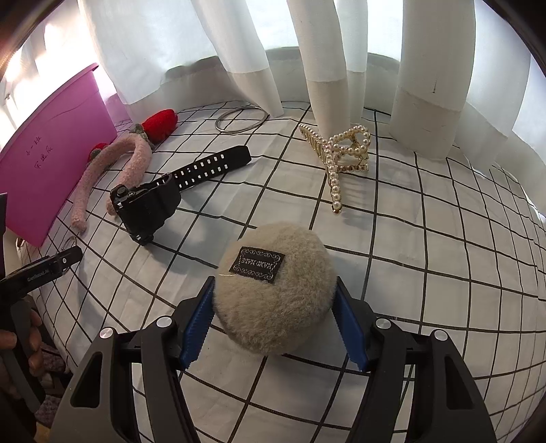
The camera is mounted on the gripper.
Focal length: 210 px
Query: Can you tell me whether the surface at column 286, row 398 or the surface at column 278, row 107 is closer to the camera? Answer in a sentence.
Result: That would be the surface at column 286, row 398.
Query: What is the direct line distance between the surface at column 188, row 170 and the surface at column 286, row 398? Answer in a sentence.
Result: It's about 20cm.
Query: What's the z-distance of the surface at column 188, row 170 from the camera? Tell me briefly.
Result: Roughly 19cm from the viewpoint.
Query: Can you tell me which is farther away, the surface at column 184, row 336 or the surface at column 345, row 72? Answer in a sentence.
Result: The surface at column 345, row 72 lies farther out.
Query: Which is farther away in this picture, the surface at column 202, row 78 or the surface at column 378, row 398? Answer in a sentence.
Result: The surface at column 202, row 78 is the farther one.
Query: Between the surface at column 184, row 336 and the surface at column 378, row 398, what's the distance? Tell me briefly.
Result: approx 7cm
